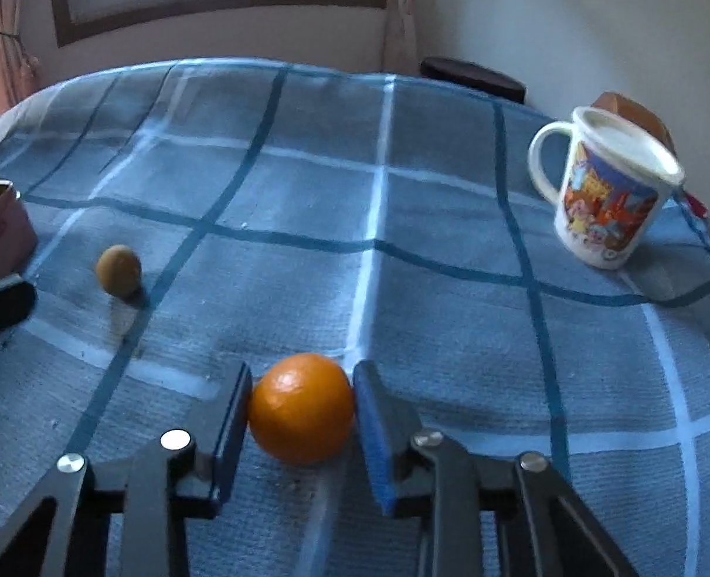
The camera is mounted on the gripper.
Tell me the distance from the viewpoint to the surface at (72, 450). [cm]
about 10.1 centimeters

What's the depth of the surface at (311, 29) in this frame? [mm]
about 1448 millimeters

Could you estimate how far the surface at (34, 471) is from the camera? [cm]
about 8.8 centimeters

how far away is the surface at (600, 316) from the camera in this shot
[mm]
about 193 millimeters

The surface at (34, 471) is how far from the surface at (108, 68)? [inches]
about 51.1 inches

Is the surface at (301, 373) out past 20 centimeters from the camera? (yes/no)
no

